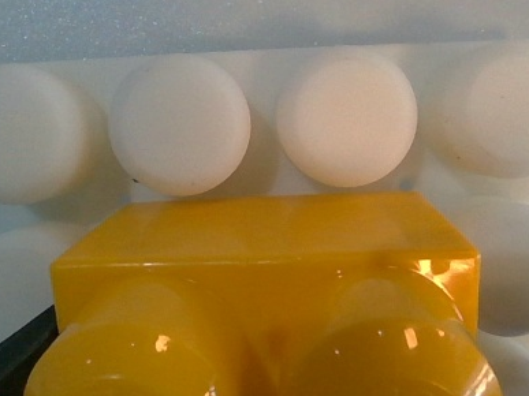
### Sideways distance, fingertips to the yellow block at <263, 313>?
1.0 cm to the left

### Report the depth value at the yellow block at <263, 313>.
a: 13.0 cm b: 7.4 cm c: 22.8 cm
b

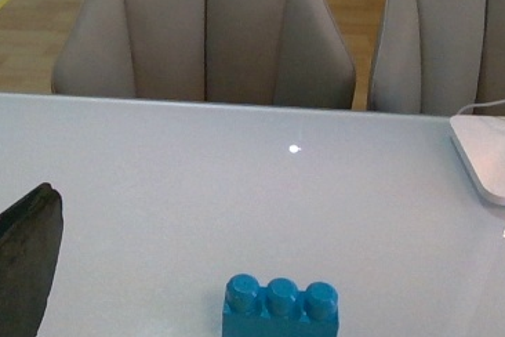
### Report the depth value at the blue brick at <279, 312>.
a: 22.7 cm b: 44.3 cm c: 11.6 cm
b

